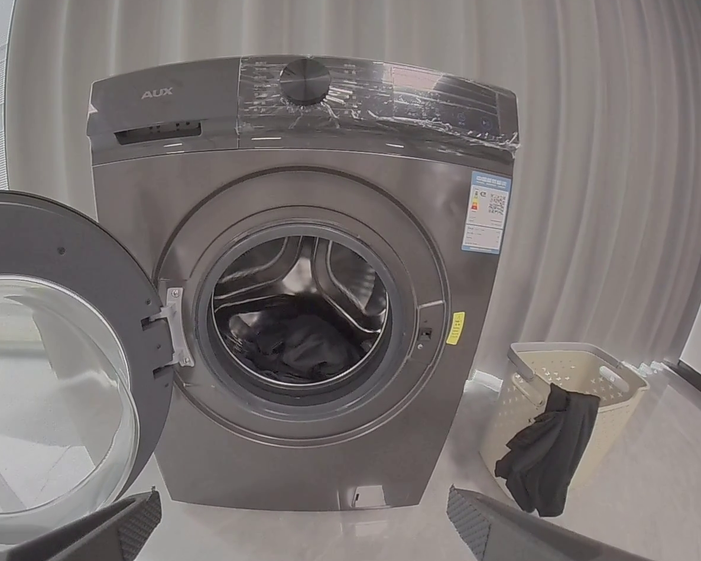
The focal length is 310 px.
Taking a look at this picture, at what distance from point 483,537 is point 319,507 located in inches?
25.66

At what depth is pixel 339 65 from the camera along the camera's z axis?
1.159ft

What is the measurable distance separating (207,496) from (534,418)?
29.08 inches

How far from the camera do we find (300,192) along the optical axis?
1.289ft

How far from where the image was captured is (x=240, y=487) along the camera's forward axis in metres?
0.51

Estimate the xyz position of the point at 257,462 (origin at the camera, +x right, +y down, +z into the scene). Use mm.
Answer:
(-169, 343, 493)

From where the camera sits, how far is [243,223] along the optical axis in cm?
39.2

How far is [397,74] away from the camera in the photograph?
36.6 cm

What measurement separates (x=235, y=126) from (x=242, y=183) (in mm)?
71

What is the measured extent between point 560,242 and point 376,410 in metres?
1.05

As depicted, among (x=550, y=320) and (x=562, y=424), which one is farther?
(x=550, y=320)

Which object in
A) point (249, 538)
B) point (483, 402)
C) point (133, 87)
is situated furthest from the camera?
point (483, 402)

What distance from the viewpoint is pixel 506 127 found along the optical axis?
15.58 inches

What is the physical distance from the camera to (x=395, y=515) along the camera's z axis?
585 mm

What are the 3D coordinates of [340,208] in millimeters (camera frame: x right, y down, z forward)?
(-12, -95, 408)

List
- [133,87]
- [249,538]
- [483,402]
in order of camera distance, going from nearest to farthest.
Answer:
[133,87] → [249,538] → [483,402]

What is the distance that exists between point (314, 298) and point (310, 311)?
0.03m

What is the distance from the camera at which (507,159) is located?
41.3cm

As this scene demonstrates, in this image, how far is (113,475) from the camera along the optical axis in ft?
0.72

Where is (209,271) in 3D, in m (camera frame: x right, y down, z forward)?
(-0.193, -0.018, 0.397)

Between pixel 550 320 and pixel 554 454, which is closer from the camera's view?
pixel 554 454

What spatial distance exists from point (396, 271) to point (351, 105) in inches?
8.88

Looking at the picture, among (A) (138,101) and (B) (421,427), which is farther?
(B) (421,427)
